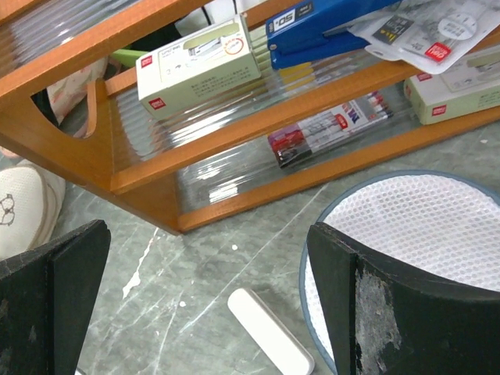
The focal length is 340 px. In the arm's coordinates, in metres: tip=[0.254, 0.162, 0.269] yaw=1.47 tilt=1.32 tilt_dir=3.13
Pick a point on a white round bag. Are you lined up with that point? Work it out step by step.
White round bag: at (430, 235)
Going straight down, the gripper lands at: (301, 297)
Error right in the picture ≈ 0.111 m
Error up in the picture ≈ 0.022 m
Picture right, in the arm's axes = (cos(yaw), sin(yaw)) = (cos(1.47), sin(1.47)) = (0.101, 0.995)
Picture up, in the arm's axes = (-sin(yaw), cos(yaw)) = (-0.995, 0.101)
Move = error right * picture right + error up * picture up = 0.111 * (0.101, 0.995) + 0.022 * (-0.995, 0.101) = (-0.011, 0.113) m
Goal = tip + move = (0.254, 0.162) + (-0.011, 0.113) = (0.243, 0.275) m
Distance to move = sqrt((-0.011)^2 + 0.113^2) = 0.114 m
Lined up (within 0.02 m)? 0.114 >= 0.02, so no
